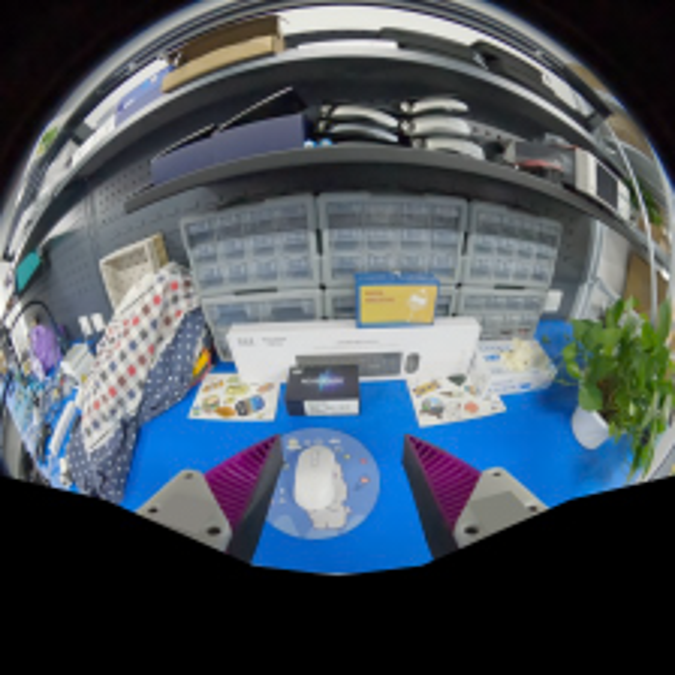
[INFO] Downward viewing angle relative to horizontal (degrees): 36
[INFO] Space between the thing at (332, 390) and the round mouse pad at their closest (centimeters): 3.3
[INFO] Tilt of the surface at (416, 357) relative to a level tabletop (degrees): 89
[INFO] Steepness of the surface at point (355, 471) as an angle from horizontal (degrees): 1
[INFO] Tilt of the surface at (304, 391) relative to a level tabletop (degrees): 3
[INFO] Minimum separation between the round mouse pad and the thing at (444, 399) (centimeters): 11.9
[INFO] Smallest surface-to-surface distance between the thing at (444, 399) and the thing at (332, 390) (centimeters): 10.9
